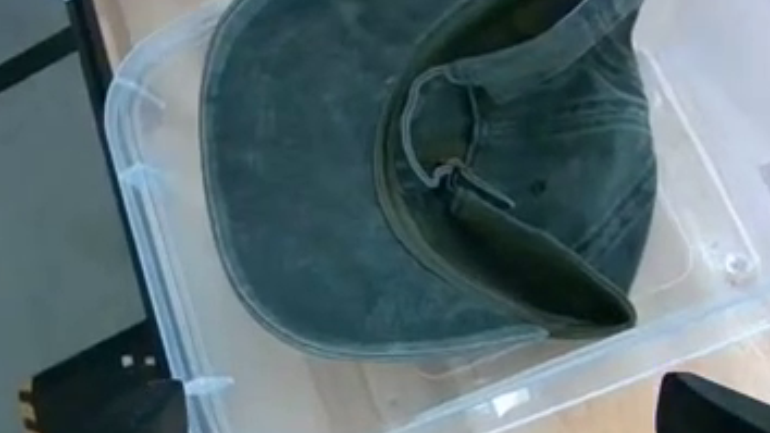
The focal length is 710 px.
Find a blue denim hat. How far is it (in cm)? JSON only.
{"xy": [429, 149], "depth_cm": 26.9}
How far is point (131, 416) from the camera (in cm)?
9.1
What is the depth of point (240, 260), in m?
0.277
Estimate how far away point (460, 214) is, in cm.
27.3
